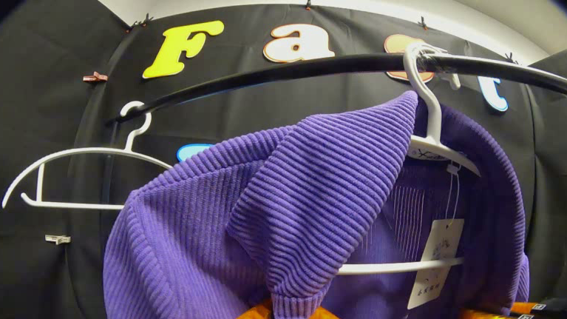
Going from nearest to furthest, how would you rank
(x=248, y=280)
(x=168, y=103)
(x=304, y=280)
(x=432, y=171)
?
(x=304, y=280)
(x=248, y=280)
(x=432, y=171)
(x=168, y=103)

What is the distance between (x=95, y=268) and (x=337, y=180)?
2.937 ft

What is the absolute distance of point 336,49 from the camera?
0.691 meters

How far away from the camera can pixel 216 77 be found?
69.3 centimetres

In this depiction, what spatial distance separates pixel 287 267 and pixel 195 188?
5.9 centimetres

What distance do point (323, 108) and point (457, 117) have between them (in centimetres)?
53.0

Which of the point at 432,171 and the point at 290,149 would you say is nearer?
the point at 290,149

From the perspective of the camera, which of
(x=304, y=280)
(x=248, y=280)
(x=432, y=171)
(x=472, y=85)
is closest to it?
(x=304, y=280)

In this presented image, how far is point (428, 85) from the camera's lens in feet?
2.020

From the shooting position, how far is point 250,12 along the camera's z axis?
2.549 feet

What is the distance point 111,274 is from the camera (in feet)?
0.331

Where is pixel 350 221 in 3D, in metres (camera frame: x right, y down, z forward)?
(0.026, 0.026, 0.085)

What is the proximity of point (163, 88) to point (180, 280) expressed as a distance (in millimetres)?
787

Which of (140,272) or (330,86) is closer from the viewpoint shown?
(140,272)

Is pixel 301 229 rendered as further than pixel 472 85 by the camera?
No

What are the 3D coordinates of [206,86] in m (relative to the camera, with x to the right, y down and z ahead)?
(-0.080, -0.089, 0.229)

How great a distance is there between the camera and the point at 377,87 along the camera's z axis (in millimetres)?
640

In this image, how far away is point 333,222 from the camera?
0.086 meters

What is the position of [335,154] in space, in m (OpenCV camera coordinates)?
(0.021, -0.003, 0.093)

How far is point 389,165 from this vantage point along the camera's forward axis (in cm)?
9.1

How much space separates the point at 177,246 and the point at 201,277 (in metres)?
0.023

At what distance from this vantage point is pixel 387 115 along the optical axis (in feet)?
0.331

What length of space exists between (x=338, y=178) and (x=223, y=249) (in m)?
0.071
